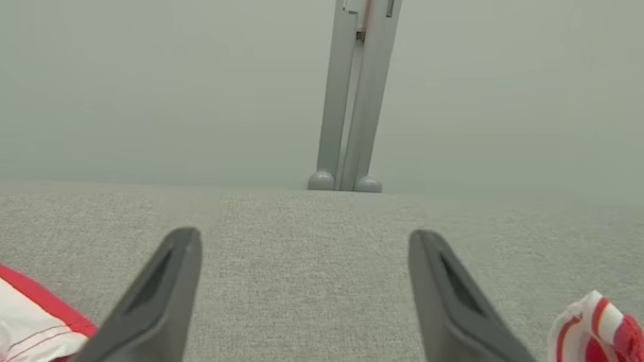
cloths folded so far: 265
Which has the larger depth value, the spot located at (364, 14) or pixel (642, 91)? pixel (642, 91)
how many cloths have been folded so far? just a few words 265 cloths
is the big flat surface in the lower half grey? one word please yes
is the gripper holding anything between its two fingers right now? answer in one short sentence no, there's nothing between the fingers.
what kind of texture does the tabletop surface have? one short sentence it has a fine, speckled grey texture.
